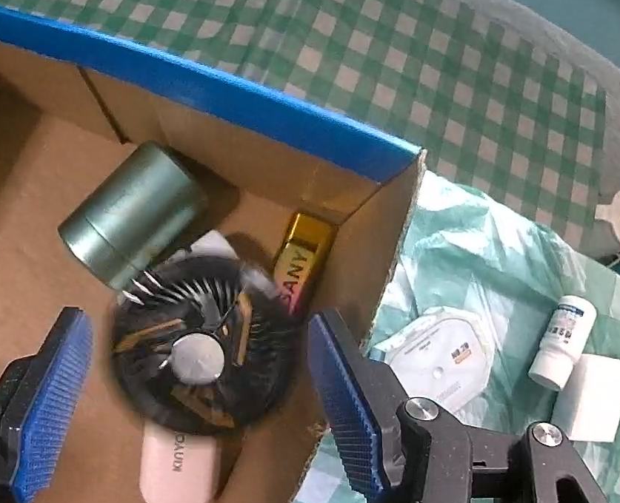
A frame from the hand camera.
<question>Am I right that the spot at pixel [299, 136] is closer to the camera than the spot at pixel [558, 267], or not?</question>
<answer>Yes.</answer>
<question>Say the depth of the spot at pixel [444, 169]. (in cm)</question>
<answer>63.2 centimeters.</answer>
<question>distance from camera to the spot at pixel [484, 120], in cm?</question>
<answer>65.4 centimeters.</answer>
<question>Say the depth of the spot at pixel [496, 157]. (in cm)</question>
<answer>64.8 centimeters.</answer>
